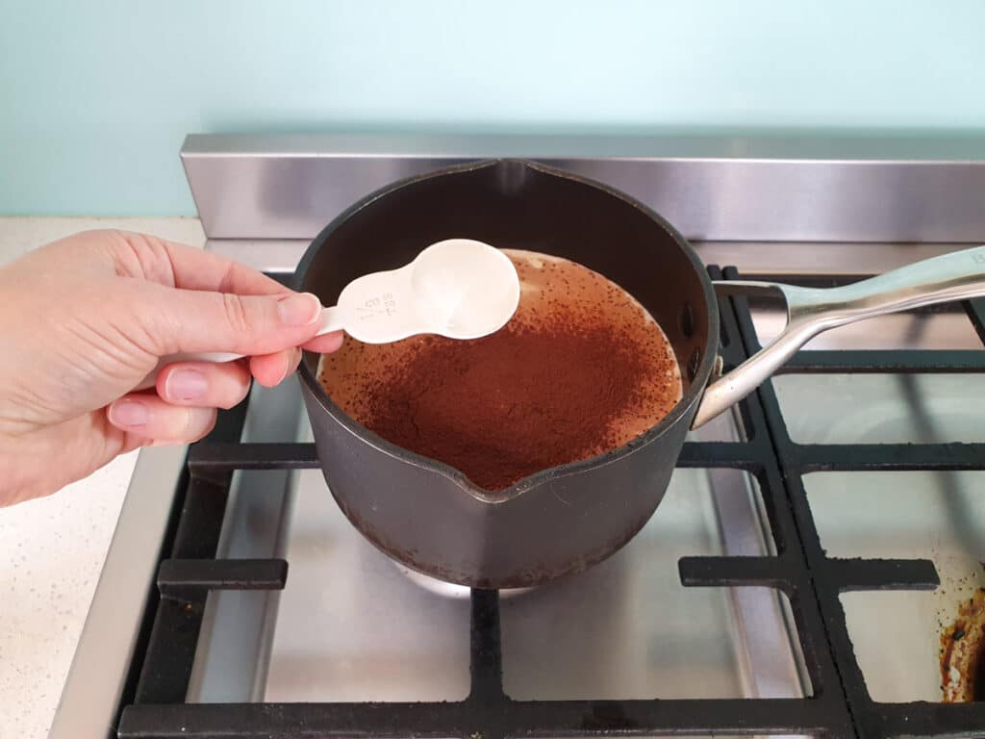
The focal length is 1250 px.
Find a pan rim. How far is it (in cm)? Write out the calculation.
Location: (551, 471)
Edge pixels: (306, 353), (714, 356)
Size in pixels = √((714 - 306)² + (356 - 353)²) = 408 px
Real size ≈ 16.0 cm
Distance from the camera = focal length × real size / size in pixels = 1250 × 16.0 / 408 = 49.0 cm
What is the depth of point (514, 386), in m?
0.608
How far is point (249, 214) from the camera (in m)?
0.715
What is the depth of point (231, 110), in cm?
68.6
